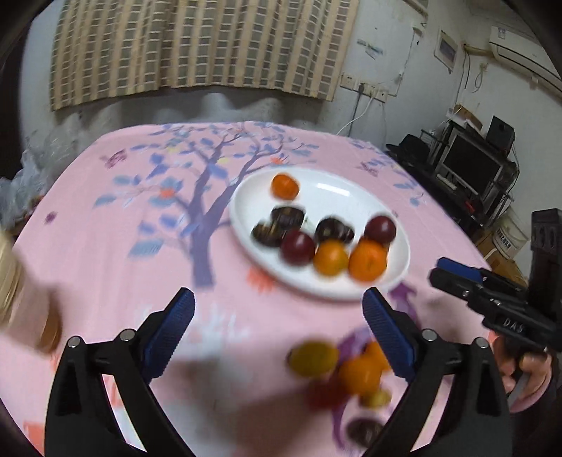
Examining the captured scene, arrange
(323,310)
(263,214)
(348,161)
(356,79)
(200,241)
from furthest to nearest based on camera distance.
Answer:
(356,79), (348,161), (263,214), (200,241), (323,310)

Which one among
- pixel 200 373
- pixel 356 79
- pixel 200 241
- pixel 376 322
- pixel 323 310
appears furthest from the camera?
pixel 356 79

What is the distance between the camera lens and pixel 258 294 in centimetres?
21.0

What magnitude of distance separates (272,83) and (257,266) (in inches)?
36.91

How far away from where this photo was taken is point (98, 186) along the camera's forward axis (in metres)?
0.272

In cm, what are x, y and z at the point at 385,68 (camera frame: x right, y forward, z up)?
(62.3, 86.7, 94.6)

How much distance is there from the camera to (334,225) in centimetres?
25.5

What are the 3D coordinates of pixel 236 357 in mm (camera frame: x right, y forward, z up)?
(-35, 161, -108)

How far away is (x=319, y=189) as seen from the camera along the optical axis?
14.65 inches

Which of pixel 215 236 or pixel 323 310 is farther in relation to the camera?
pixel 215 236

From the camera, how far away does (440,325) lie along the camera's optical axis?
210mm

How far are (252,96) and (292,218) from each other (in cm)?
88.7

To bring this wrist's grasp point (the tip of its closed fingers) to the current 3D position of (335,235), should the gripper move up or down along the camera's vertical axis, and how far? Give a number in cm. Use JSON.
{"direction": "up", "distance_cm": 3.0}

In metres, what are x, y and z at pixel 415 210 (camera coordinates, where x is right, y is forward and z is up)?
(0.302, 0.405, 0.046)

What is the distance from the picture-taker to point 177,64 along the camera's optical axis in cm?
56.1

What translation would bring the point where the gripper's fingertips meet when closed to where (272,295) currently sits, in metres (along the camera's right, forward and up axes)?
(-0.006, 0.081, -0.029)

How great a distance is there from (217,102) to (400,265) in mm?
992

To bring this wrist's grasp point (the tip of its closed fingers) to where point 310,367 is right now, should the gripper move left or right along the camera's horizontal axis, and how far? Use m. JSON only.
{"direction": "right", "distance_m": 0.025}

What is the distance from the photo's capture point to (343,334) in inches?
7.52

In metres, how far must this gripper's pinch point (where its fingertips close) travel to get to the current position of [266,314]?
0.079

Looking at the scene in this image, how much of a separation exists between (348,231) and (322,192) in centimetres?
13.5

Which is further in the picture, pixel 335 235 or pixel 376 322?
pixel 335 235

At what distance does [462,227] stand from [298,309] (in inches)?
42.14

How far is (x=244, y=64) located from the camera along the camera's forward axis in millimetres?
696

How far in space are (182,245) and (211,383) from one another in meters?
0.156

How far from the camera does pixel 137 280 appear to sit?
7.43 inches
